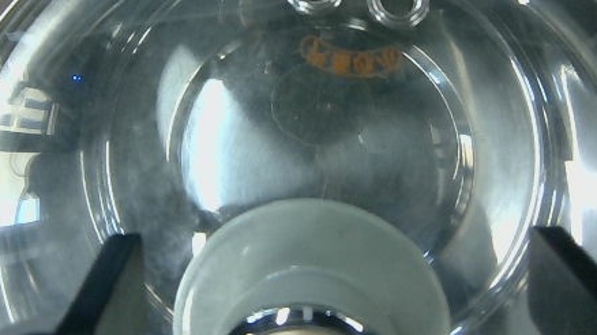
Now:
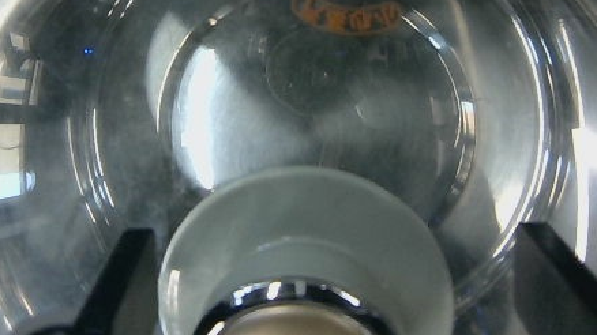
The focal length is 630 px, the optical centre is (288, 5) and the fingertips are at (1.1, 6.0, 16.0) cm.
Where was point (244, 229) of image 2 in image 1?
[254, 259]
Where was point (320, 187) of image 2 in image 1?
[325, 218]
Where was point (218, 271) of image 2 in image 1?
[230, 299]
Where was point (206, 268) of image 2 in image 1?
[219, 296]
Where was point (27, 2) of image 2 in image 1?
[52, 40]
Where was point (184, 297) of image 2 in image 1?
[198, 323]
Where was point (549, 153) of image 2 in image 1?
[545, 184]
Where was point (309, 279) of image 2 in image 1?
[315, 306]
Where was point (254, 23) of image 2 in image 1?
[261, 58]
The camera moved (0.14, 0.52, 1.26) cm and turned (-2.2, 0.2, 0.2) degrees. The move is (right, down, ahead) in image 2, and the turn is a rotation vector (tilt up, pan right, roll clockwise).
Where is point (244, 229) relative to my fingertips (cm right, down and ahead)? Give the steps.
Same point in image 1: (254, 259)
Lens distortion: small
Without the rotation = (254, 259) rotated by (2.2, -0.2, -0.2) degrees = (253, 231)
Shift in x = 253 - 244 = 9 px, too small to triangulate
Depth ≈ 14.1 cm
Right of the camera = (x - centre x) × depth / focal length = (244 - 288) × 14.1 / 630 = -1.0 cm
Down from the camera = (y - centre y) × depth / focal length = (229 - 5) × 14.1 / 630 = 5.0 cm
Offset = (right, down, depth) - fingertips = (-1.0, 5.0, 14.1) - (1.1, 6.0, 16.0) = (-2.1, -1.0, -1.9) cm
Would the fingertips close on that exact spot? maybe
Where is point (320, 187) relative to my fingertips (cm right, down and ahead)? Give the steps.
Same point in image 1: (325, 218)
Lens distortion: small
Without the rotation = (325, 218) rotated by (2.2, -0.2, -0.2) degrees = (323, 191)
Shift in y = 191 - 187 = 4 px, too small to triangulate
Depth ≈ 14.2 cm
Right of the camera = (x - centre x) × depth / focal length = (320 - 288) × 14.2 / 630 = 0.7 cm
Down from the camera = (y - centre y) × depth / focal length = (187 - 5) × 14.2 / 630 = 4.1 cm
Offset = (right, down, depth) - fingertips = (0.7, 4.1, 14.2) - (1.1, 6.0, 16.0) = (-0.4, -1.9, -1.8) cm
Would the fingertips close on that exact spot? no
